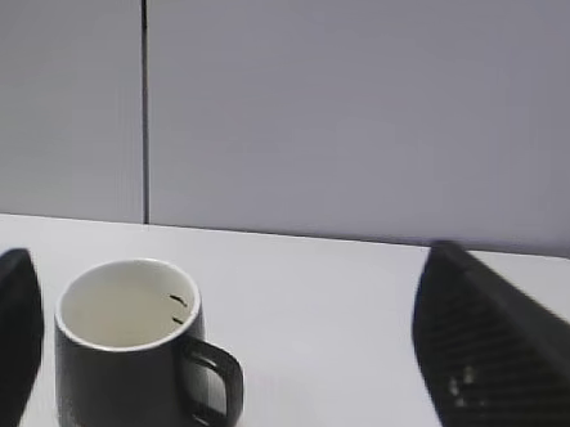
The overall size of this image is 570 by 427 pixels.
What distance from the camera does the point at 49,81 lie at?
1.602 ft

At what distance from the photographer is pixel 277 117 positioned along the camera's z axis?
0.507 meters

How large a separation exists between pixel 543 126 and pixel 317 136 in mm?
177

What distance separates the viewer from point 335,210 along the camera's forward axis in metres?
0.556

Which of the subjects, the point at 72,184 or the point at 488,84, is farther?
the point at 72,184

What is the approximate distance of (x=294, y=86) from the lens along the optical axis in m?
0.493

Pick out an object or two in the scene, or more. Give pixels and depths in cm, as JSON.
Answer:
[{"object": "squat black ceramic mug", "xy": [135, 362], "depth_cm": 31.7}]

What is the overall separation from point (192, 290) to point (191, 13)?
8.51 inches

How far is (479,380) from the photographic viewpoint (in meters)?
0.101

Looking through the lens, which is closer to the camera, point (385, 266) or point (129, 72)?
point (129, 72)

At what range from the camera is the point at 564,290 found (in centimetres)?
52.8

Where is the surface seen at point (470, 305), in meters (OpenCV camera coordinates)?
(0.029, 0.014, 0.102)

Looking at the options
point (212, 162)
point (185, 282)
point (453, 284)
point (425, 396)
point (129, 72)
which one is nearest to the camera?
point (453, 284)

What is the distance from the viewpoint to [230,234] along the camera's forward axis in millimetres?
554

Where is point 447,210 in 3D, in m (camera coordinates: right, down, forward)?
(0.138, -0.003, 0.556)

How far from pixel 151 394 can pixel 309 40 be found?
10.99 inches

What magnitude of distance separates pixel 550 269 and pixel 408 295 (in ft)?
0.435

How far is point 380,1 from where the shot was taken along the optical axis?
45.7cm
